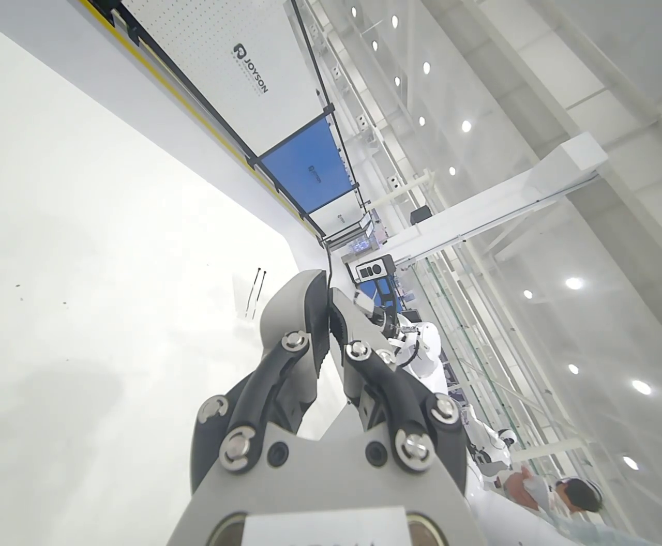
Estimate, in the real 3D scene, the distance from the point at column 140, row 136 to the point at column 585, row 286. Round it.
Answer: 16 ft or so.
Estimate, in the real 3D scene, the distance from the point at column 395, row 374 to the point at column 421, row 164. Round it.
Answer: 20 ft or so.
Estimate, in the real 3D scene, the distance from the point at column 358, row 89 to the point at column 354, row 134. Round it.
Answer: 4 ft or so.
